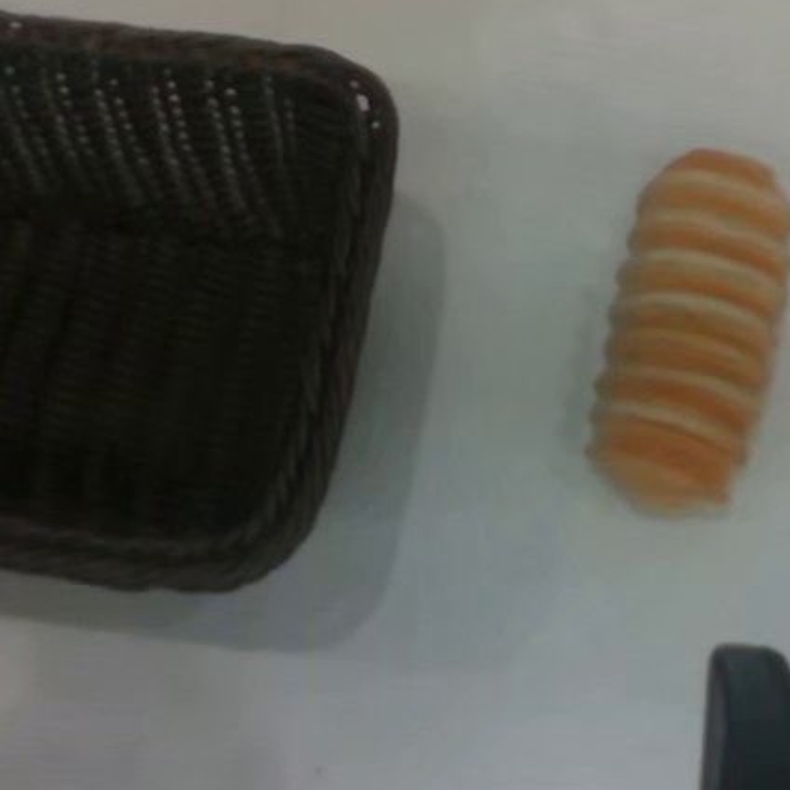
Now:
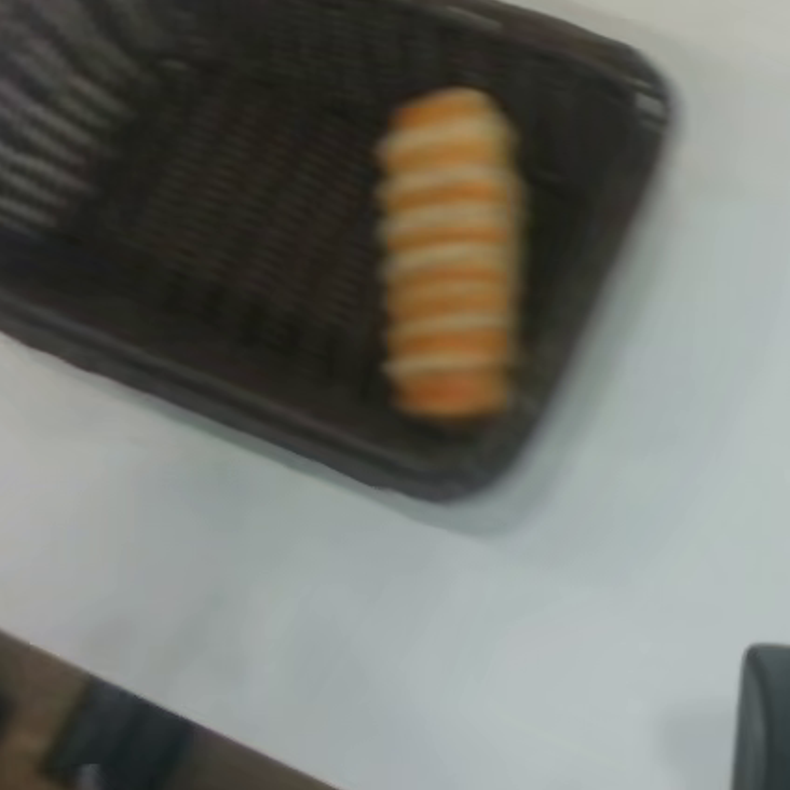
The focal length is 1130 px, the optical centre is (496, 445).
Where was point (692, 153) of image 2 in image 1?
[448, 174]
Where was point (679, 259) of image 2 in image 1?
[459, 282]
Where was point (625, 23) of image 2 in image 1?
hidden
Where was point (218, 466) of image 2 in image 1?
out of view
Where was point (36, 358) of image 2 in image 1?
out of view
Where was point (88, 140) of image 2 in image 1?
out of view
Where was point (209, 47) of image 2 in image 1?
out of view
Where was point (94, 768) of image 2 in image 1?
out of view
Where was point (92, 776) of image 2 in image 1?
out of view
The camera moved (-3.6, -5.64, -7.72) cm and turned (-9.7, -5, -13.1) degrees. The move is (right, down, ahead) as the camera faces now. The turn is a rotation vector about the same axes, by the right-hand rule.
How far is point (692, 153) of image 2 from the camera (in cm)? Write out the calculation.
In image 1: (448, 174)
Lens distortion: small
Without the rotation = (448, 174) rotated by (9.7, 5, 13.1) degrees = (635, -31)
Parallax in y = -31 - 153 = -184 px
Pixels from centre = -31 - 445 = -476 px
Depth = (focal length * move down - pixels from centre * move ahead) / parallax = (1130 * (-5.64) - (-476) * (-7.72)) / (-184) = (-6373.2 - 3674.72) / (-184) = -10047.92 / (-184) = 54.6 cm
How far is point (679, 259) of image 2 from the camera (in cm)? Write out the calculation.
In image 1: (459, 282)
Lens distortion: small
Without the rotation = (459, 282) rotated by (9.7, 5, 13.1) degrees = (620, 88)
Parallax in y = 88 - 259 = -171 px
Pixels from centre = 88 - 445 = -357 px
Depth = (focal length * move down - pixels from centre * move ahead) / parallax = (1130 * (-5.64) - (-357) * (-7.72)) / (-171) = (-6373.2 - 2756.04) / (-171) = -9129.24 / (-171) = 53.4 cm
